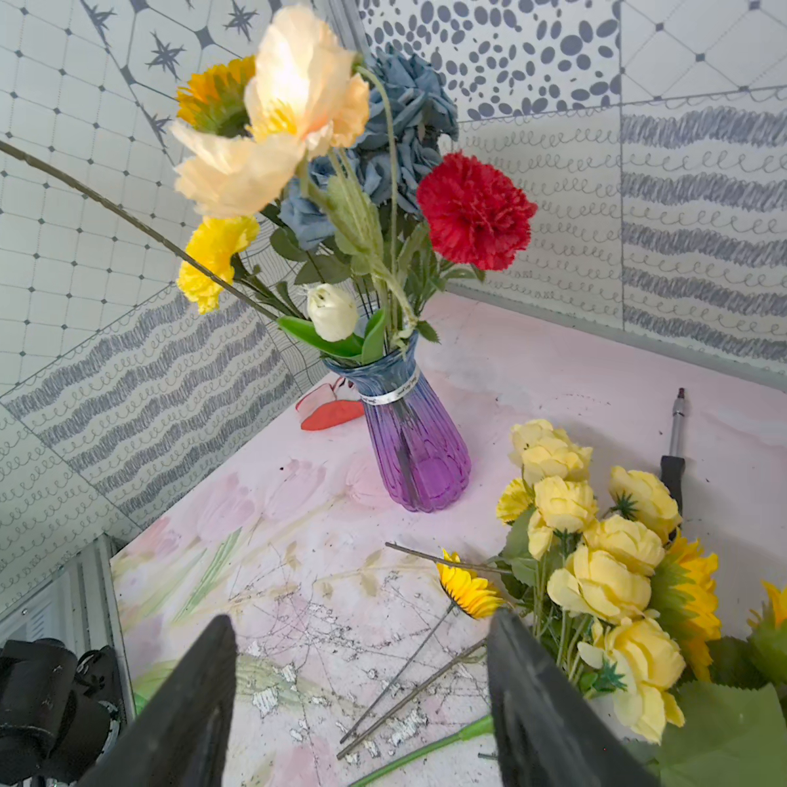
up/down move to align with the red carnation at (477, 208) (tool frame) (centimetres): up by 5.9
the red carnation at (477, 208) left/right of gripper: right
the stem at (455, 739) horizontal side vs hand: right
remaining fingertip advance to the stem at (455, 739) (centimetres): 13.5
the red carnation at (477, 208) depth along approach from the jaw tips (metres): 0.207
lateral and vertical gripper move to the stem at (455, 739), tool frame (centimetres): right by 7.8 and down by 30.6
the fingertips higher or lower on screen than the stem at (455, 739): higher
